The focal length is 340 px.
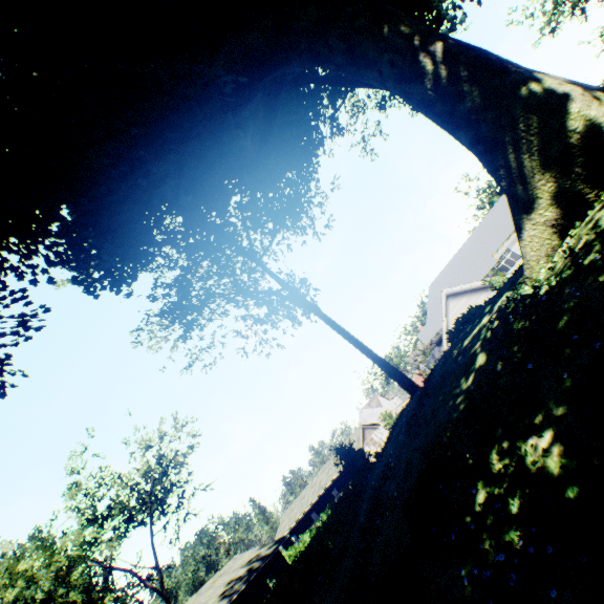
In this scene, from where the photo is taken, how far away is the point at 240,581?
24.8 meters

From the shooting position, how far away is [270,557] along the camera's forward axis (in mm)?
27190

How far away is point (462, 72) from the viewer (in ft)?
24.7

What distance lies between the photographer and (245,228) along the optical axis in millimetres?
20293

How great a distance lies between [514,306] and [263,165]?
1948cm

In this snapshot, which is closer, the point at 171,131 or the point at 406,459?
the point at 171,131

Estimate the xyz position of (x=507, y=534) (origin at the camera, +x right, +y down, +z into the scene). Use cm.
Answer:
(277, 315, 466)

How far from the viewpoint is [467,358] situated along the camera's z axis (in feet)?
28.7

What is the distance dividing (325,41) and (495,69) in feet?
15.9

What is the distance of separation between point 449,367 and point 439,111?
6.84 metres

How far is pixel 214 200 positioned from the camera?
1805 cm

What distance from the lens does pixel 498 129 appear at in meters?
7.39

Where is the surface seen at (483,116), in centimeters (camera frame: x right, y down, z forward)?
(405, -414, 749)

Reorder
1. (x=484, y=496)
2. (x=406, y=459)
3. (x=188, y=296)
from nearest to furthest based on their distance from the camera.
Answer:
1. (x=484, y=496)
2. (x=406, y=459)
3. (x=188, y=296)

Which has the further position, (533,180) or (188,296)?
(188,296)

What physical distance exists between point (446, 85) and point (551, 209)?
3675 millimetres

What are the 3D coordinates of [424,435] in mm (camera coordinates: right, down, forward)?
(3253, 3577, 9132)

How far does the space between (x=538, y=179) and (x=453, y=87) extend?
9.33 ft

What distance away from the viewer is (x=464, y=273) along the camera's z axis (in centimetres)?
4401

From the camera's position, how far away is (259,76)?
35.9 ft

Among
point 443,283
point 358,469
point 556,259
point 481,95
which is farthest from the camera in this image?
point 443,283

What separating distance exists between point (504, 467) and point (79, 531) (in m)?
38.7

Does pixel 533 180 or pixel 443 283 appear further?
pixel 443 283
